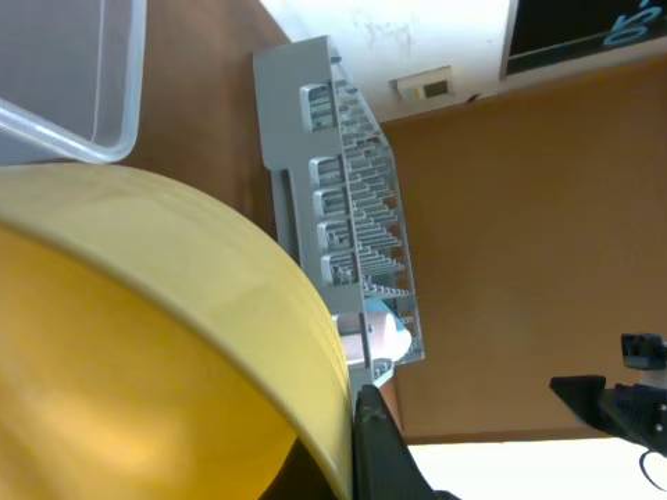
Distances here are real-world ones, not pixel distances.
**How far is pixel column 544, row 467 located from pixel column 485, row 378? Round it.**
around 29cm

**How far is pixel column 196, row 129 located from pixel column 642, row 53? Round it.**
around 107cm

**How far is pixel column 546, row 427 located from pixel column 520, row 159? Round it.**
around 64cm

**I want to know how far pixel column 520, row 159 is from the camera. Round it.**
around 109cm

